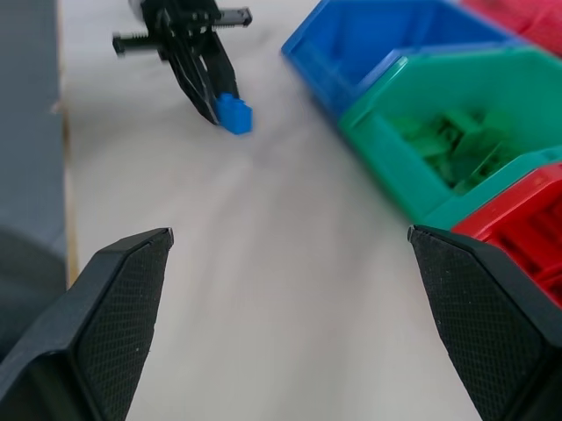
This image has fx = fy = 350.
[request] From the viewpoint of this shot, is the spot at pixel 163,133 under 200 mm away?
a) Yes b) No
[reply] b) No
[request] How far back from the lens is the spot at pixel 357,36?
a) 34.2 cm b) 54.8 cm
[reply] a) 34.2 cm
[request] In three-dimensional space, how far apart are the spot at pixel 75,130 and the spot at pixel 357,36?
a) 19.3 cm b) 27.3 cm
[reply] b) 27.3 cm
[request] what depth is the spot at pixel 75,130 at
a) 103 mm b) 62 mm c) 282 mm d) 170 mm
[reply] c) 282 mm
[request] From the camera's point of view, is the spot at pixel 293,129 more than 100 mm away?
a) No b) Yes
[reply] b) Yes
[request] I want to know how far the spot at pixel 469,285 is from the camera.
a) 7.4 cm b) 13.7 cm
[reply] a) 7.4 cm
